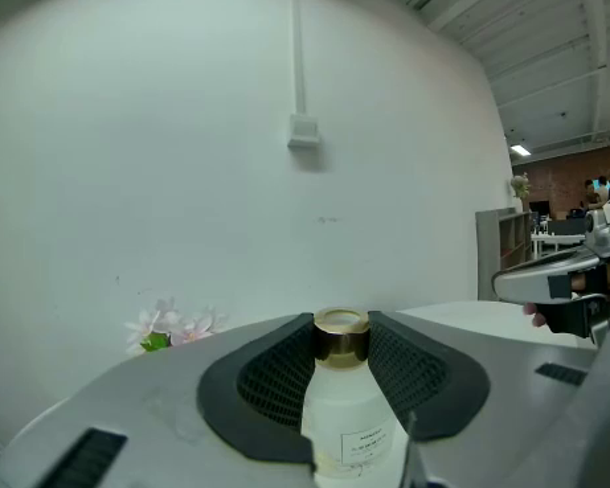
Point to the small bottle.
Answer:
(346, 415)

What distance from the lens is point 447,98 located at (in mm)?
751

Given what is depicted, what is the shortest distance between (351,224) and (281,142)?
31.8cm

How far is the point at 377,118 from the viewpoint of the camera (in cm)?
60.4

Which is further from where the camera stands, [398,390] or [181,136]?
[181,136]

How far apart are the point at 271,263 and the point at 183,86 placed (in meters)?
0.539

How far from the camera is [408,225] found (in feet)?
2.219

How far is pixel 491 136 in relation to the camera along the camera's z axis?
94.3 centimetres

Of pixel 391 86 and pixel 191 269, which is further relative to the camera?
pixel 391 86

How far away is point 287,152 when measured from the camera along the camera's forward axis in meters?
0.518

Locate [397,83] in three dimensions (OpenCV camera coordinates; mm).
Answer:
(380, -681, 628)

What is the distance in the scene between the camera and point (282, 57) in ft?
1.562

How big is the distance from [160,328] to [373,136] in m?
0.754

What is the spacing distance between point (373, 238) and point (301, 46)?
70.8 cm

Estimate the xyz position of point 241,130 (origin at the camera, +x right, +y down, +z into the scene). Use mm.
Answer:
(-176, -294, 472)

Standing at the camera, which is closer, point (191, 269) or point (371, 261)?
point (191, 269)

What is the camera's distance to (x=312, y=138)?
0.497 metres

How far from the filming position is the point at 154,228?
0.429 meters
